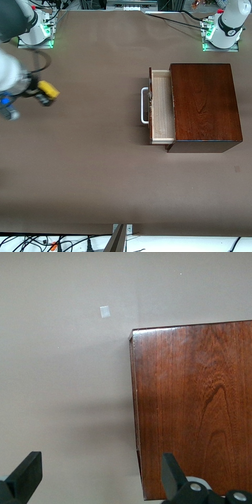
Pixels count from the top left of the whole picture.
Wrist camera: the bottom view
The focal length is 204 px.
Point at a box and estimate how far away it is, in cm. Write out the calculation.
Location: (204, 404)
Edge pixels: (201, 325), (210, 485)
Apparent size = sqrt((210 - 201)**2 + (485 - 325)**2) = 160 px
Physical size ~ 31.5 cm
Depth = focal length * physical size / apparent size = 204 * 31.5 / 160 = 40.2 cm
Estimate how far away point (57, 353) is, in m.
0.583
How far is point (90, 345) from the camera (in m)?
0.578
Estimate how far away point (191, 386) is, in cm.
37.6
